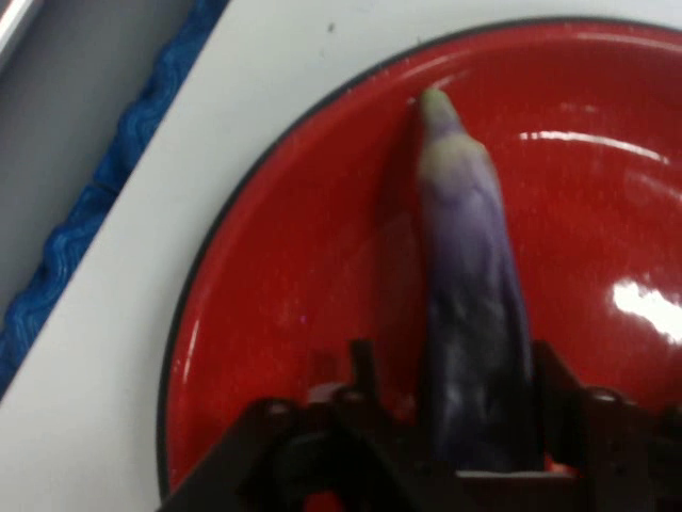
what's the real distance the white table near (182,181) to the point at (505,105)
5in

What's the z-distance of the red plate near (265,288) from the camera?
9in

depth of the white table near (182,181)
9in

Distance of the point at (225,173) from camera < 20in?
yes

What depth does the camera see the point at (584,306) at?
9in

